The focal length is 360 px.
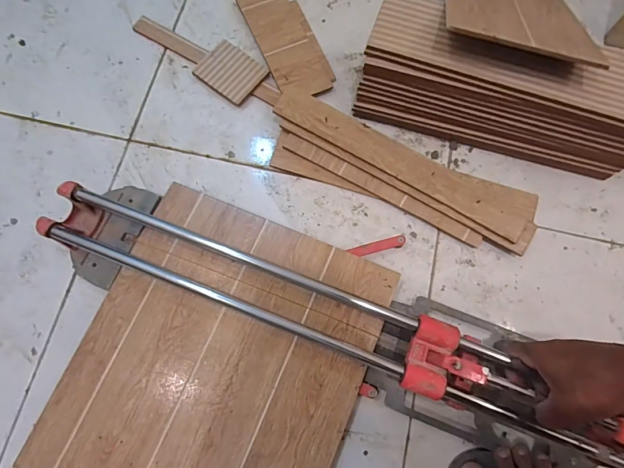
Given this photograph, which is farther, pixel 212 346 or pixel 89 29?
pixel 89 29

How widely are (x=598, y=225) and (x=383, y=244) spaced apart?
327 millimetres

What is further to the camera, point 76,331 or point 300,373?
point 76,331

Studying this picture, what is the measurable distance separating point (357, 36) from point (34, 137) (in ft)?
1.813

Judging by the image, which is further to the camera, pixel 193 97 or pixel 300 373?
pixel 193 97

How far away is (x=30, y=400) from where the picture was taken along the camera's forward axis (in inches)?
18.88

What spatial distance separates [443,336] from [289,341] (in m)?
0.188

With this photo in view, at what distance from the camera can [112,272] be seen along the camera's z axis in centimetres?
49.4

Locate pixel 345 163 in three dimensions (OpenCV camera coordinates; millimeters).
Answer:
(50, -104, 541)

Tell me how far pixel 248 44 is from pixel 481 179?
443 millimetres

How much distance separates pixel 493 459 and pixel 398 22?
1.843 feet

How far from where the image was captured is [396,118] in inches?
22.05

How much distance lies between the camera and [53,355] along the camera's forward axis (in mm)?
497

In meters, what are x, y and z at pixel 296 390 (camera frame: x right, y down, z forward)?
(-0.019, 0.195, 0.448)

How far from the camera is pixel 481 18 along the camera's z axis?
1.435 feet

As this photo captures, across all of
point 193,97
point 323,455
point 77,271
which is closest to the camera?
point 323,455

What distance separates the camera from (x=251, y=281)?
19.05 inches

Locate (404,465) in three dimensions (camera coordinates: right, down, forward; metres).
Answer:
(0.117, 0.293, 0.452)

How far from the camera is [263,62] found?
0.604 metres

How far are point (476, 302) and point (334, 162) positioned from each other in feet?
0.940

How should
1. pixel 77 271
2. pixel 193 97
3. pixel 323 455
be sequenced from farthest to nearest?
pixel 193 97
pixel 77 271
pixel 323 455

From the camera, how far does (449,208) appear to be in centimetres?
51.6

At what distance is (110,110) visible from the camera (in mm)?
597
